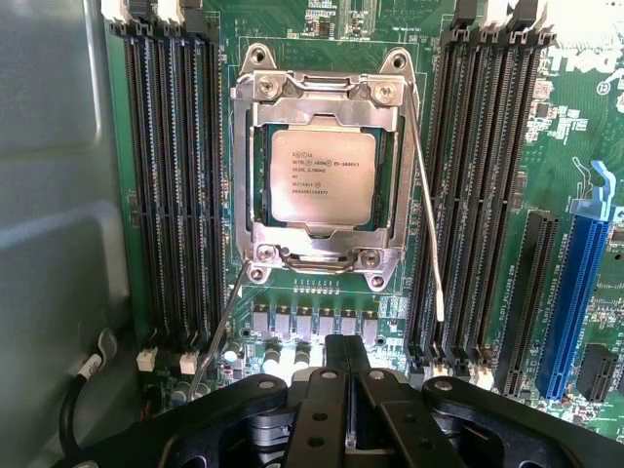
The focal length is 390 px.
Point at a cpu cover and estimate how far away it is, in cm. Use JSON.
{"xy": [322, 241], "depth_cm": 16.6}
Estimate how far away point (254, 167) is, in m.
0.161
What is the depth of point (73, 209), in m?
0.146
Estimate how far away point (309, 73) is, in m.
0.149
